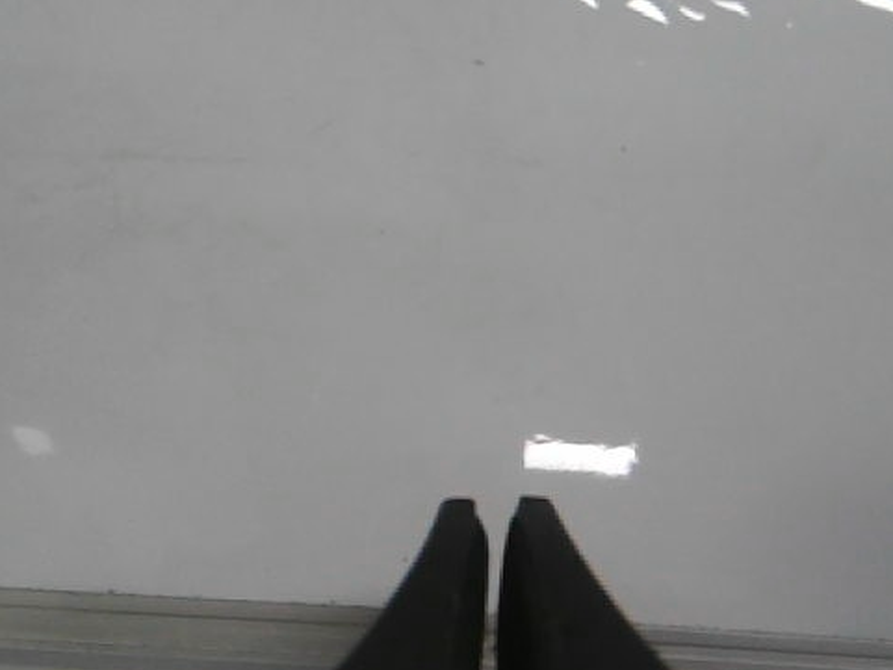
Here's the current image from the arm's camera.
Teleop check — nudging the hand 3.1 cm forward, would it still be short of the pale grey ledge? Write 1 for yes and 0 for no. Answer: 0
According to the camera on the gripper, do we move up or down to point at the pale grey ledge? Answer: Down
With respect to the gripper, is the pale grey ledge located on the left or on the right? Answer: Left
